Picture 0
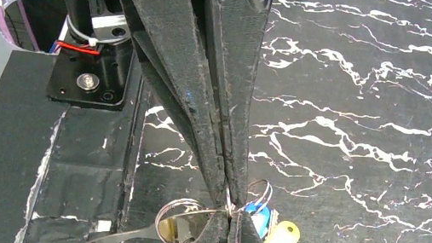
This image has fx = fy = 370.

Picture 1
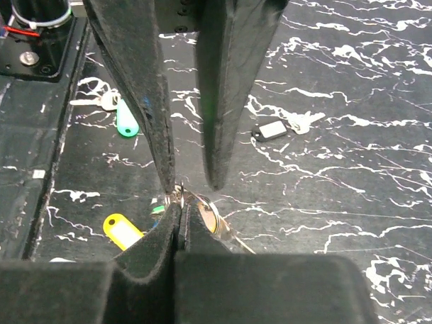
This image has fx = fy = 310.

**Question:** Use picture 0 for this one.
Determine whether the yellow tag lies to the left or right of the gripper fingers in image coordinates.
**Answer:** Right

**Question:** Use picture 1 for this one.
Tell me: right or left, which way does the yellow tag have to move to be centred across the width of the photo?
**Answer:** Right

